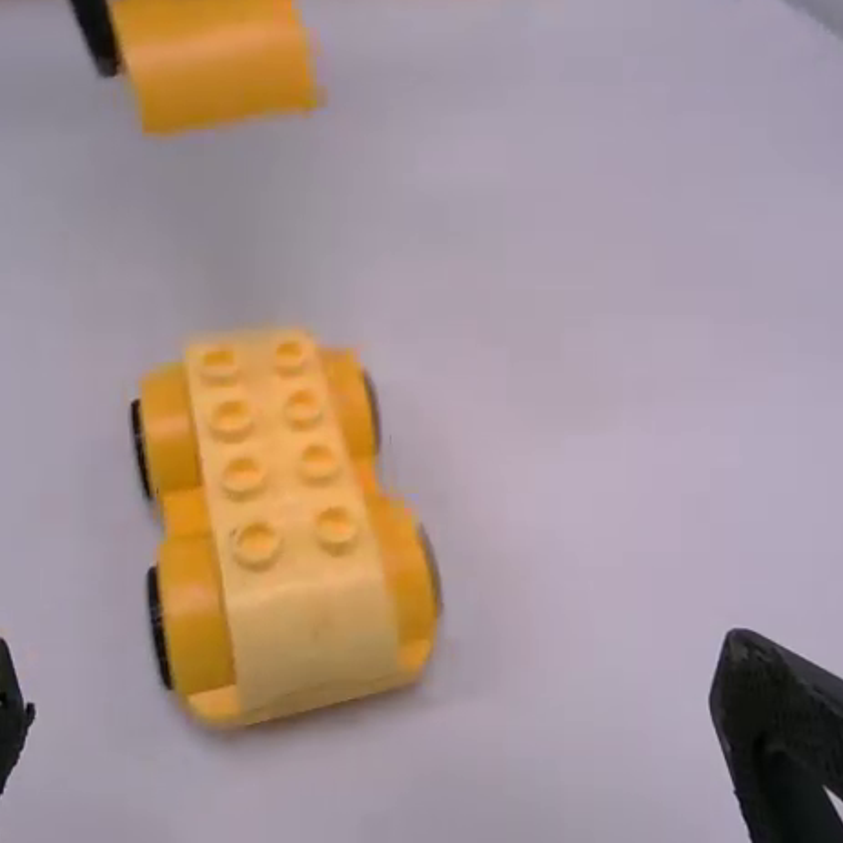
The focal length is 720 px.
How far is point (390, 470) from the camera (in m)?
0.20
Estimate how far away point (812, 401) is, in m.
0.23
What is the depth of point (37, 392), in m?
0.21
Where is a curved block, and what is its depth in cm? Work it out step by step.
Pixel: (219, 70)
Endpoints: (120, 56), (305, 25)
Span in pixels = sqrt((305 - 120)^2 + (56 - 25)^2) = 188 px
Actual span ≈ 3.3 cm
Depth = focal length * actual span / span in pixels = 720 * 3.3 / 188 = 12.6 cm
